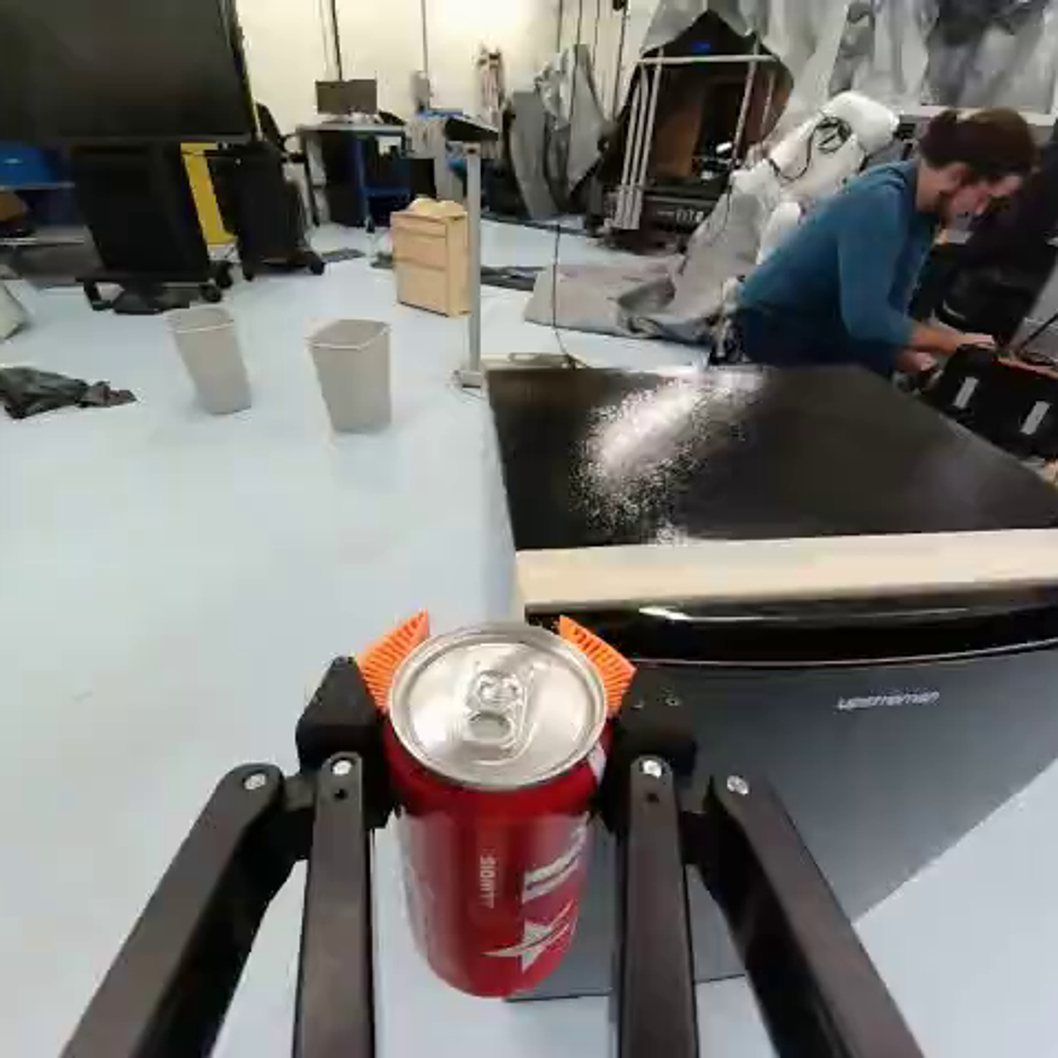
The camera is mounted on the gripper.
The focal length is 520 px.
foreground pick, the wooden box near (x=428, y=243) vs the pale wooden strip ... the pale wooden strip
width of the wooden box near (x=428, y=243) in scene ... 1.6 ft
Distance (the pale wooden strip near (x=812, y=567), the wooden box near (x=428, y=243)) ... 11.7 ft
